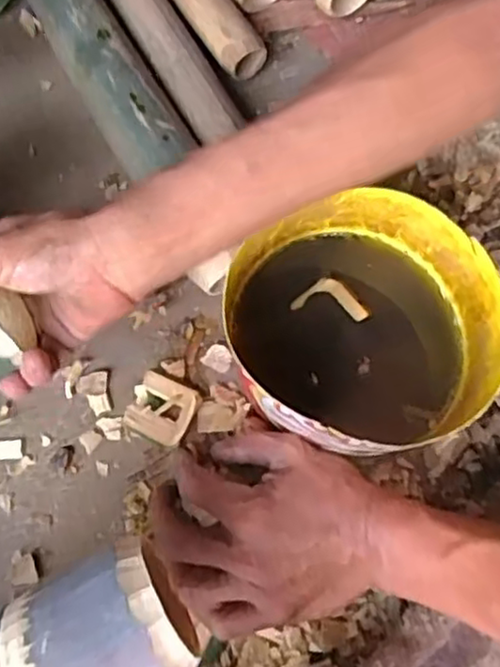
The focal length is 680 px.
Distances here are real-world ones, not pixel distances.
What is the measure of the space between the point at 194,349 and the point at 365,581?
0.568 ft

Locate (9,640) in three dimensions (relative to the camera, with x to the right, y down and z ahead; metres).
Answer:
(-0.100, 0.123, 0.311)

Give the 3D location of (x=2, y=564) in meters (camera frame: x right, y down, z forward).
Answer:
(-0.148, 0.131, 0.435)

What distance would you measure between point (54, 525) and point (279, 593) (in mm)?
143

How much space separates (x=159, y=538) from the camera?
0.41m

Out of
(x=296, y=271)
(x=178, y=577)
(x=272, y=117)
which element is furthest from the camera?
(x=296, y=271)

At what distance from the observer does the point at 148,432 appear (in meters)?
0.46

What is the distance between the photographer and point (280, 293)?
0.52 meters

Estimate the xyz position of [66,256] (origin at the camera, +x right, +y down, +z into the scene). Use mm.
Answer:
(-89, -38, 321)

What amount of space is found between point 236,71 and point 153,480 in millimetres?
306

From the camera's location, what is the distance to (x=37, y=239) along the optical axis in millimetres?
322

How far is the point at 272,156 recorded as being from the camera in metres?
0.33

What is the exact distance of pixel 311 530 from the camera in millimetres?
396

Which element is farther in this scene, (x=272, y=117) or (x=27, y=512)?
(x=27, y=512)

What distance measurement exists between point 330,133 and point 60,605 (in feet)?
0.80

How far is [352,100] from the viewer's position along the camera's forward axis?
320 mm

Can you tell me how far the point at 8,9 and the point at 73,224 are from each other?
33.8cm

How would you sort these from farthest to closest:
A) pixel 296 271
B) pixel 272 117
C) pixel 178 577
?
pixel 296 271
pixel 178 577
pixel 272 117

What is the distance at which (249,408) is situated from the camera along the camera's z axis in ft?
1.49

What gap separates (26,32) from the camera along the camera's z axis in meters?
0.54

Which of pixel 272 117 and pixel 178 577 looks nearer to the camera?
pixel 272 117

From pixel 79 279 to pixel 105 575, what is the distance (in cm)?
12.9
